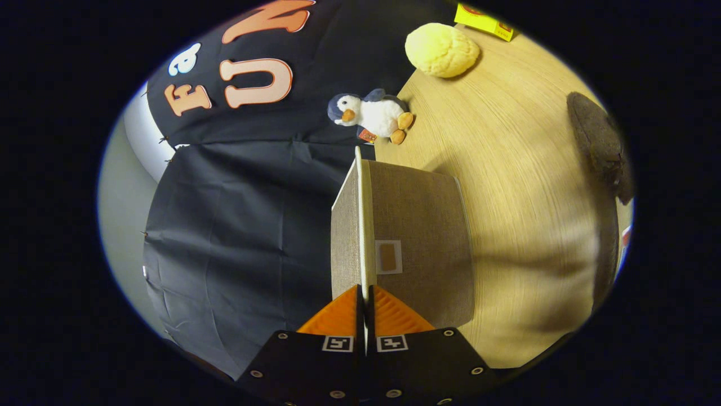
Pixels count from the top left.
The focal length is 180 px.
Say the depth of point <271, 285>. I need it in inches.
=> 26.8 inches
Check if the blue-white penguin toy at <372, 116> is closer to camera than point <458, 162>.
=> nope
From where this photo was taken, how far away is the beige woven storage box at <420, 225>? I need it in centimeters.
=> 21.0 centimeters
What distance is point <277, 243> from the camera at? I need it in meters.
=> 0.762 meters
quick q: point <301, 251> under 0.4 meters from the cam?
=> nope
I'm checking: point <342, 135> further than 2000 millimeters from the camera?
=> nope
